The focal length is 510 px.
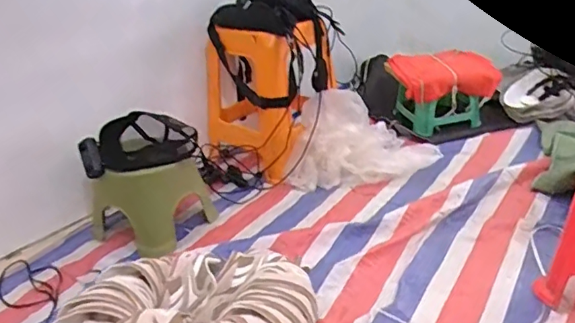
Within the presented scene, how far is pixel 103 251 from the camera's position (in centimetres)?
162.1

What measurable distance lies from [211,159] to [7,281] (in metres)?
0.751

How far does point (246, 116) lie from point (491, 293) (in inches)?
48.35

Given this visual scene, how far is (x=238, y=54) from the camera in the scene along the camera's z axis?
5.793ft

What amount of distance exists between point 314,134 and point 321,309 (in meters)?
0.622

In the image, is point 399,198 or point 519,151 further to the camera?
point 519,151

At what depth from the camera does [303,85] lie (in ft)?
5.469

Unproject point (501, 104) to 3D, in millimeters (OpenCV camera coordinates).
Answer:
(843, -224, 2031)

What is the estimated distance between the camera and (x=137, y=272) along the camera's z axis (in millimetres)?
1103

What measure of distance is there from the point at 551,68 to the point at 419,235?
1084mm

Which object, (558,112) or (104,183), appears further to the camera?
(558,112)

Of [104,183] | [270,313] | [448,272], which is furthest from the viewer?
[104,183]

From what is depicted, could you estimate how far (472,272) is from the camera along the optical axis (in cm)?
123.8

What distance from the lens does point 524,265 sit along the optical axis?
1239 millimetres

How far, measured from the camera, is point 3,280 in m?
1.629

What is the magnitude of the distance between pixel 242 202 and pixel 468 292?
2.662 ft

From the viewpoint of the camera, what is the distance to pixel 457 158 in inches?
72.59

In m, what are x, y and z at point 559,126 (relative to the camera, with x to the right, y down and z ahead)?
(1.000, -0.130, 1.890)

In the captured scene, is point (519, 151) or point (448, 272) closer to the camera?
point (448, 272)

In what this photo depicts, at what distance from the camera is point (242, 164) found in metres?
1.887

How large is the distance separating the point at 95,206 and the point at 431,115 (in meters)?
1.243

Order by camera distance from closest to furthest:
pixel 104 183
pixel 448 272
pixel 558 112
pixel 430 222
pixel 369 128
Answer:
pixel 448 272 → pixel 430 222 → pixel 104 183 → pixel 369 128 → pixel 558 112

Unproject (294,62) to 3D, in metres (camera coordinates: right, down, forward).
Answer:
(0.021, -0.301, 1.563)
